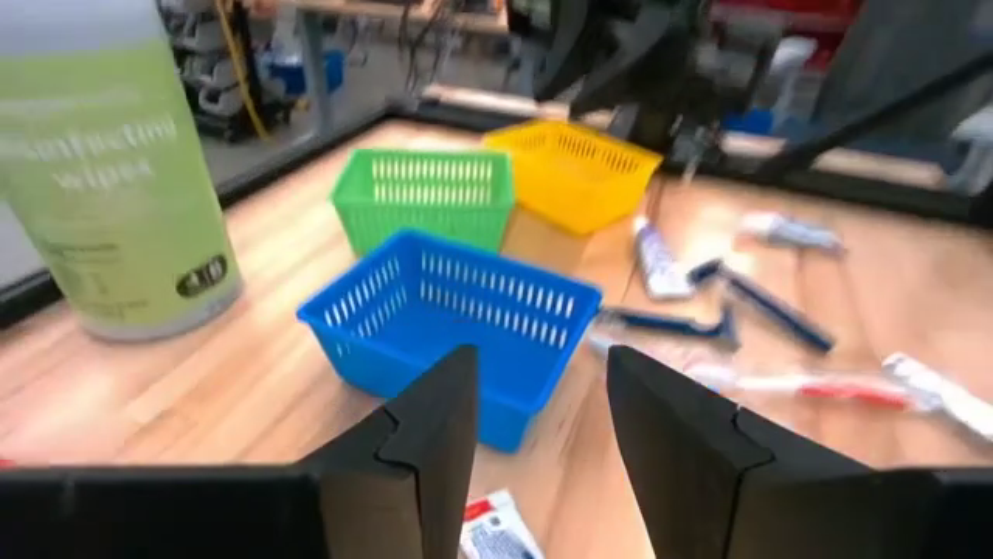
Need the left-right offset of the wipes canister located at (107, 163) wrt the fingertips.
left by 22.6 centimetres
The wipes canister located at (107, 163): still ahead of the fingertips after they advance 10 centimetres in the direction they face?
yes
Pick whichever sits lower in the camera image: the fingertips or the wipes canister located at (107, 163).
the fingertips
